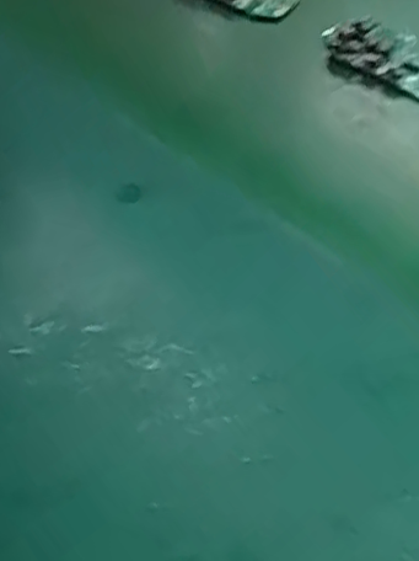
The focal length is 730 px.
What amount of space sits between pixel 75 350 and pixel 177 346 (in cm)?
5.3

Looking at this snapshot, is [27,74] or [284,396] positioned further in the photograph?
[27,74]

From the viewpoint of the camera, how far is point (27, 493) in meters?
0.33

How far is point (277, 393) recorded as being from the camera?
0.35m

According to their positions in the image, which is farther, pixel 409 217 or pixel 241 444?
pixel 409 217

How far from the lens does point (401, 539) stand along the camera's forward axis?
12.42 inches

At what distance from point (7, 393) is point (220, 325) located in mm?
113

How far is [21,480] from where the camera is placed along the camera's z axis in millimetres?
331

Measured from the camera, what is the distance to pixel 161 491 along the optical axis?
1.079 ft

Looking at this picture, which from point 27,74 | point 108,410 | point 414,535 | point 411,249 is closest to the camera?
point 414,535

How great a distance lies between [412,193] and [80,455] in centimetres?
24.3

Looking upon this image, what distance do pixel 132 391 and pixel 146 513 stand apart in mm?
61

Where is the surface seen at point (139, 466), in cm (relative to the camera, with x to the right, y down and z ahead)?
(-3.3, 8.7, 33.3)

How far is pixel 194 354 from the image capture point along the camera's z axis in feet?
1.19

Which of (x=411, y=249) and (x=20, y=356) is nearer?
(x=20, y=356)

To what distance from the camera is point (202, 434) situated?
1.123 ft

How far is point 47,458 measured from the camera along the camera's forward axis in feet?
1.11

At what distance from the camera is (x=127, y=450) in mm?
337

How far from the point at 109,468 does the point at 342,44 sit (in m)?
0.33

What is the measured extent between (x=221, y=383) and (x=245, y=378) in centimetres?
1.2

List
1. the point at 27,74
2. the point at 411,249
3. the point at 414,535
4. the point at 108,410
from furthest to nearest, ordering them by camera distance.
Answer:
1. the point at 27,74
2. the point at 411,249
3. the point at 108,410
4. the point at 414,535

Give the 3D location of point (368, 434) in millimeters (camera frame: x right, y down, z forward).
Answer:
(74, 72, 341)

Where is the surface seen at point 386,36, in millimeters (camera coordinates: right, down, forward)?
(117, -160, 510)
